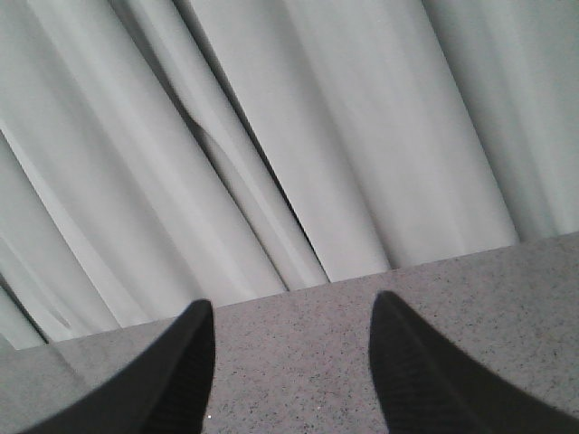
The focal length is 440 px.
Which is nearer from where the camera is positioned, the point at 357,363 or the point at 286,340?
the point at 357,363

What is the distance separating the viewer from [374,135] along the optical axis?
22.77 inches

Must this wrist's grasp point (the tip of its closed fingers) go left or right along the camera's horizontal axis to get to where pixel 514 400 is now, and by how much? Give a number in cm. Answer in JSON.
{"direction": "right", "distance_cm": 3.3}

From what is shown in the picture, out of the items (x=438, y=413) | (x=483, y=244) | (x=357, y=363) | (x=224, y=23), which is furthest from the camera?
(x=483, y=244)

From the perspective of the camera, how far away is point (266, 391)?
0.528 meters

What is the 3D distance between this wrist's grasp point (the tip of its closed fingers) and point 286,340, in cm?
50.5

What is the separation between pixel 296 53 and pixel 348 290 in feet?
1.088

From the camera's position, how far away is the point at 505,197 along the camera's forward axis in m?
0.564

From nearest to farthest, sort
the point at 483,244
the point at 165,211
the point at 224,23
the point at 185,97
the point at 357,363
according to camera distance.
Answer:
the point at 357,363 < the point at 224,23 < the point at 483,244 < the point at 185,97 < the point at 165,211

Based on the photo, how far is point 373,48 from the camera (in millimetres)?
516

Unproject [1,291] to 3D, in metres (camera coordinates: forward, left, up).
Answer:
(0.928, 0.606, -0.175)

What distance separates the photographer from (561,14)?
0.454m

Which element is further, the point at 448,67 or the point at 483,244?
the point at 483,244

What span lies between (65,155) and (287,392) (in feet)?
1.602

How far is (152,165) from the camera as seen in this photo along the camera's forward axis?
688 millimetres

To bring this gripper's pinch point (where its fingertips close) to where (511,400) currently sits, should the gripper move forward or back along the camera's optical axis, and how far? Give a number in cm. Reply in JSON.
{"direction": "back", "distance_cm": 5.0}

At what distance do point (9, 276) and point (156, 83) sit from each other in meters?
0.551

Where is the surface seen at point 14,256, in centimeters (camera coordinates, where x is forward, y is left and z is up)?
(84.7, 52.7, -9.2)

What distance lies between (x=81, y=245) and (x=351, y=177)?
48.5 centimetres

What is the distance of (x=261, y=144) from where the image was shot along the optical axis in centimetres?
60.3

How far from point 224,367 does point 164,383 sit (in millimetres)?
572

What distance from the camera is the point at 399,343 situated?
0.296ft

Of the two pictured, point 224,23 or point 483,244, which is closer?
point 224,23

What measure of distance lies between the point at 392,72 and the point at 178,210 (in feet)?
1.300

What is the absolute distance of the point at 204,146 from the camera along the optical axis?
2.176 ft

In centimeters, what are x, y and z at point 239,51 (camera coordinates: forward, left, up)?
(55.1, 6.6, 19.4)

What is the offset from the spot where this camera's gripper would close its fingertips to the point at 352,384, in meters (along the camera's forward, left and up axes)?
(0.360, -0.063, -0.158)
